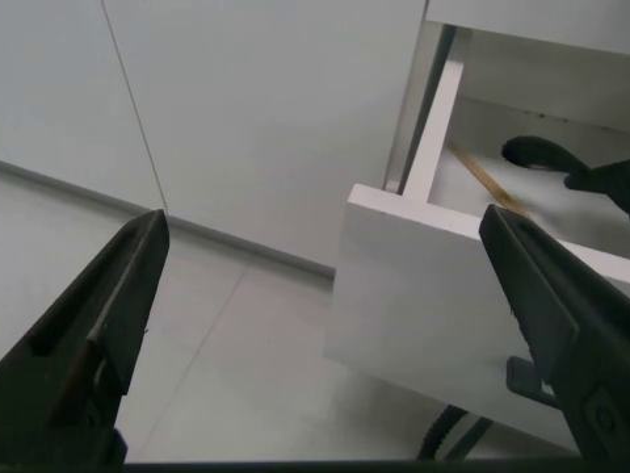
What's the distance to the spot at pixel column 315, row 377 from the camera position? Answer in a sentence.
Answer:
The spot at pixel column 315, row 377 is at a depth of 71.9 centimetres.
the depth at the spot at pixel column 213, row 118? Answer in a sentence.
Answer:
Measured from the camera, the spot at pixel column 213, row 118 is 55.5 centimetres away.
In this picture, how far from the camera is the spot at pixel column 188, row 452? Answer in a sentence.
Answer:
Measured from the camera, the spot at pixel column 188, row 452 is 63.7 centimetres away.
Find the real distance, not the image one, between the spot at pixel column 315, row 377 and the spot at pixel column 509, row 267. Answer in a sentence.
Answer:
The segment joining the spot at pixel column 315, row 377 and the spot at pixel column 509, row 267 has a length of 65.1 centimetres.
Find the depth of the spot at pixel column 509, row 267. Answer in a sentence.
Answer:
From the lens, the spot at pixel column 509, row 267 is about 11.2 centimetres away.
Range to the spot at pixel column 256, row 394? Answer in a sentence.
Answer:
The spot at pixel column 256, row 394 lies at roughly 69.5 centimetres from the camera.
Who's closer to the camera, the spot at pixel column 139, row 108 or the spot at pixel column 457, row 323? Answer in a sentence.
Answer:
The nearer to the camera, of the spot at pixel column 139, row 108 and the spot at pixel column 457, row 323, is the spot at pixel column 457, row 323.
